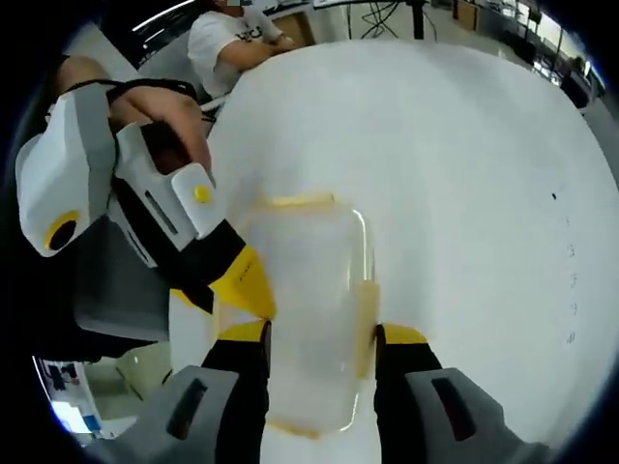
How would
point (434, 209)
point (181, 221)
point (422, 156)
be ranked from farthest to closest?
point (422, 156), point (434, 209), point (181, 221)

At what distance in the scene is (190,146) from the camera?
81 millimetres

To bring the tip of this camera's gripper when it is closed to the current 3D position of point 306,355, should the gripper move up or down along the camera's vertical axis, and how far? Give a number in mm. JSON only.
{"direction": "down", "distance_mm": 65}

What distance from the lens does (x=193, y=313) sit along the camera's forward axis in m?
0.23

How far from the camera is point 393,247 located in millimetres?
191

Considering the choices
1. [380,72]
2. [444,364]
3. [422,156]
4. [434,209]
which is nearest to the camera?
[444,364]

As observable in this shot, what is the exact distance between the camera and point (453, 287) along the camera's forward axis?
163mm

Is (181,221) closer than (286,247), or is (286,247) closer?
(181,221)

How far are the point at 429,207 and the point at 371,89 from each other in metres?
0.22

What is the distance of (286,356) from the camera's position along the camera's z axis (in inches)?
7.32

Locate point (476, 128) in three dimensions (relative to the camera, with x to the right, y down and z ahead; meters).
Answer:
(0.232, -0.156, 0.200)

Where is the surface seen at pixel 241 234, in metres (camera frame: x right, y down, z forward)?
(-0.094, -0.001, 0.243)

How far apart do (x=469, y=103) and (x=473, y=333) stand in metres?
0.34

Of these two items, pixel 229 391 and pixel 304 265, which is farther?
pixel 304 265

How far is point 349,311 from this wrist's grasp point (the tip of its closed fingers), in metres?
0.06

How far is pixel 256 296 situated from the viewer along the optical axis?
0.11 m

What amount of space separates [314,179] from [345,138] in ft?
0.23

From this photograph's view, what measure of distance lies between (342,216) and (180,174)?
0.17 metres

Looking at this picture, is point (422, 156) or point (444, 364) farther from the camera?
point (422, 156)

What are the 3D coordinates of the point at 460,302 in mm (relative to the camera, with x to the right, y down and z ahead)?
(140, 65, 157)

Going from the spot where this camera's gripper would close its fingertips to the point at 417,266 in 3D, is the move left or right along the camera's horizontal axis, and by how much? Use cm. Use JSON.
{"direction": "right", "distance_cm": 8.5}

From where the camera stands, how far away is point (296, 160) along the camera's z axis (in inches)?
9.95

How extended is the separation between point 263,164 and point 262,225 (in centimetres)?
9.2

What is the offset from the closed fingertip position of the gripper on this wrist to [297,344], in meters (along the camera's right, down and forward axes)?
(-0.031, 0.056, 0.060)

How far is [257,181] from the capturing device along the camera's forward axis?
261 millimetres

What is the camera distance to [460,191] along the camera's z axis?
186 mm

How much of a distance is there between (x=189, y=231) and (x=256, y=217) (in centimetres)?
16.7
